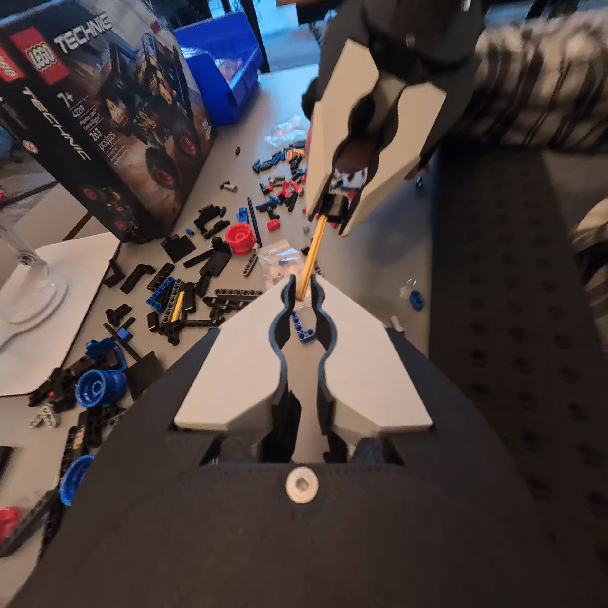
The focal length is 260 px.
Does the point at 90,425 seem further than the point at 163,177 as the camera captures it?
No

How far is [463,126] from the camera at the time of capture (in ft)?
0.869

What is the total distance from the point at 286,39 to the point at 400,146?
409.3cm

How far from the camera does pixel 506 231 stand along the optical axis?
0.703ft

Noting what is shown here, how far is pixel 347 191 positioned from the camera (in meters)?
0.315

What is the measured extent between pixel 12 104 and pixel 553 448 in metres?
0.460

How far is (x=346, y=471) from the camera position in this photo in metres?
0.051

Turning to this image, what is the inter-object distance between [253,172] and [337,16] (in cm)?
25.2

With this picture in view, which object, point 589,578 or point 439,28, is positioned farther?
point 439,28

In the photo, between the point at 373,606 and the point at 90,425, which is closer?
the point at 373,606

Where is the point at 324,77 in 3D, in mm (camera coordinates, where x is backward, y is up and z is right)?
(-149, 129, 12)

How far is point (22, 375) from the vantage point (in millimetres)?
269

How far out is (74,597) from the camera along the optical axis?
3.7 cm

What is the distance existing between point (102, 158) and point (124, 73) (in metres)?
0.109

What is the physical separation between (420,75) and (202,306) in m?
0.251

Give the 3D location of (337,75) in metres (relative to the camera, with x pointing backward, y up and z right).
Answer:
(-0.149, 0.131, 0.019)

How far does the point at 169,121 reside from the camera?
348 millimetres

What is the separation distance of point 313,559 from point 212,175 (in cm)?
45.7

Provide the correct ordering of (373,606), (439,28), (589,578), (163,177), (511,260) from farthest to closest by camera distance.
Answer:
(163,177), (511,260), (439,28), (589,578), (373,606)

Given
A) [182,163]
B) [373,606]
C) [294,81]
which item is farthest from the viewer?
[294,81]

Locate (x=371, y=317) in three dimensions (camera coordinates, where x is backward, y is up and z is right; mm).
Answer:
(-100, -5, 26)

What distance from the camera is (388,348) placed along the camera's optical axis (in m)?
0.086

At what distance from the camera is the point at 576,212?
0.776 feet
